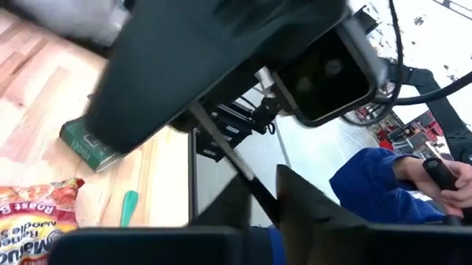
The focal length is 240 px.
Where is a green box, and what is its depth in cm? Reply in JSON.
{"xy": [97, 154], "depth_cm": 35.3}
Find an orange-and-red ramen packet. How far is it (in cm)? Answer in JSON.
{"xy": [37, 206], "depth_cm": 25.7}
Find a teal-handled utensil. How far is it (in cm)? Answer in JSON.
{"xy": [130, 201], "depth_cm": 36.8}
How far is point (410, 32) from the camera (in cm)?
339.1
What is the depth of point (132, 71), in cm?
5.1
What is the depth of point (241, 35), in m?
0.064
